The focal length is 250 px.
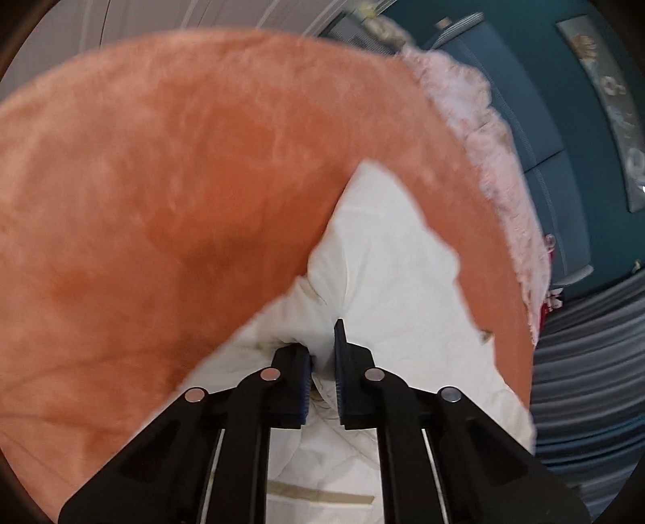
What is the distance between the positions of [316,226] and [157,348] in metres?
0.155

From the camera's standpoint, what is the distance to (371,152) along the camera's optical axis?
316mm

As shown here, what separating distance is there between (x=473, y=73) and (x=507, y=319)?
1.169 m

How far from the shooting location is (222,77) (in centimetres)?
18.6

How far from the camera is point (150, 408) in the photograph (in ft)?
0.318

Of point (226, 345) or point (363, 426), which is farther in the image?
point (226, 345)

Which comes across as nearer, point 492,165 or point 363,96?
point 363,96

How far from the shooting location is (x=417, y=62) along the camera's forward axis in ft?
2.586

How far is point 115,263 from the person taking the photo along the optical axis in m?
0.107

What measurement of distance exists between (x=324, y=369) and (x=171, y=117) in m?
0.208

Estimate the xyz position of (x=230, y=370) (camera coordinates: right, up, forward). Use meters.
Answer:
(-0.049, -0.058, 0.118)

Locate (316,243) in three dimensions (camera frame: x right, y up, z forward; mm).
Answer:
(-5, 16, 208)

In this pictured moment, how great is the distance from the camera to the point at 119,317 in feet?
0.334

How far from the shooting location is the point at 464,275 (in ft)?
1.358

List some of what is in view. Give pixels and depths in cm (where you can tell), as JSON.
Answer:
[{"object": "teal headboard", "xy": [544, 121]}, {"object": "cream quilted garment", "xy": [395, 262]}, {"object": "pink blanket", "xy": [484, 133], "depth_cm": 80.3}, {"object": "bed", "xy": [161, 202], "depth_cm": 13.3}]

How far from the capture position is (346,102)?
0.320 m

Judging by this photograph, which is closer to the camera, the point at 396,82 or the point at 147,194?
the point at 147,194

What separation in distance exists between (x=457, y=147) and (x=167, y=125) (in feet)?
3.192
